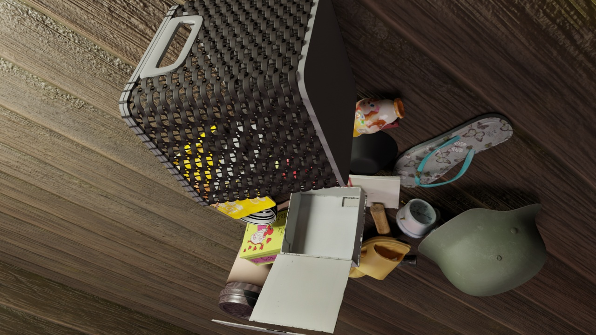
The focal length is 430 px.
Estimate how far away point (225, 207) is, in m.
0.934
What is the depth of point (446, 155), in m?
0.789
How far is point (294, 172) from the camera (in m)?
0.932
